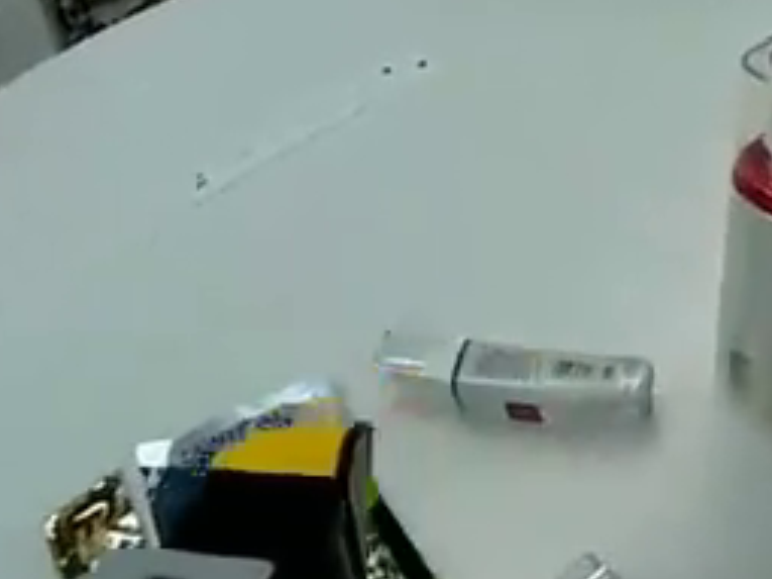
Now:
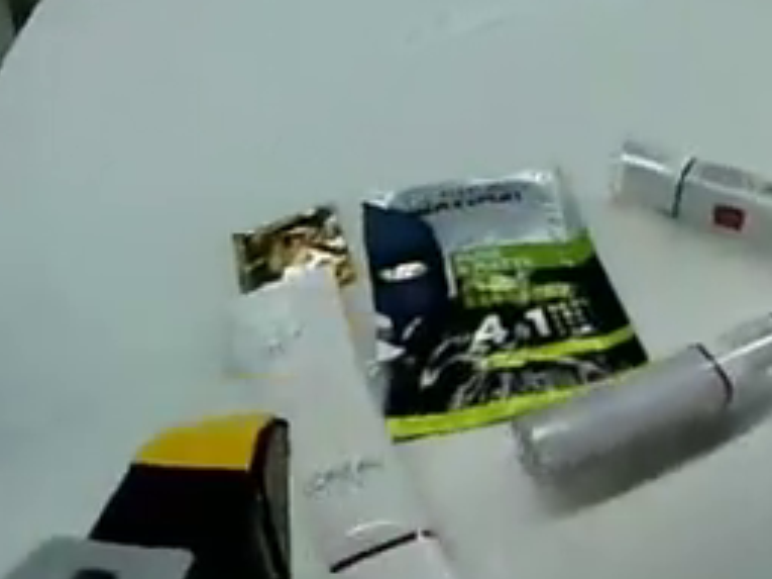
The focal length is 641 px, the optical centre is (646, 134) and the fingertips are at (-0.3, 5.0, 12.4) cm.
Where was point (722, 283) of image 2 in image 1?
[538, 489]
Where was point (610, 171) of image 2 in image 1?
[378, 379]
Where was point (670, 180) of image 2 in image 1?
[441, 384]
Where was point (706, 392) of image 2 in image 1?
out of view
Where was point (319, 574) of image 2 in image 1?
out of view
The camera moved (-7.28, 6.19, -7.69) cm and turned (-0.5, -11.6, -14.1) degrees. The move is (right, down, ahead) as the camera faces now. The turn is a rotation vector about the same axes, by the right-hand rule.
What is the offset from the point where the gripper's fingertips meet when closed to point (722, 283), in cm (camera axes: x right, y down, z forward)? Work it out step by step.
Match in image 1: (538, 489)
Lens distortion: too large to triangulate
Depth ≈ 32.2 cm
Right of the camera ≈ 3.9 cm
Down from the camera ≈ 7.7 cm
Offset = (right, down, depth) − fingertips = (3.9, 7.7, 32.2) − (-0.3, 5.0, 12.4) = (4.2, 2.7, 19.8) cm
Between the fingers? no
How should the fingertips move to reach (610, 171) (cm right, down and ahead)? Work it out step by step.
Match in image 1: (378, 379)
Lens distortion: too large to triangulate
Depth ≈ 39.0 cm
Right of the camera = (x − centre x) × depth / focal length = (610 − 646) × 39.0 / 641 = -2.2 cm
Down from the camera = (y − centre y) × depth / focal length = (171 − 134) × 39.0 / 641 = 2.3 cm
Offset = (right, down, depth) − fingertips = (-2.2, 2.3, 39.0) − (-0.3, 5.0, 12.4) = (-1.9, -2.7, 26.6) cm
Between the fingers? no
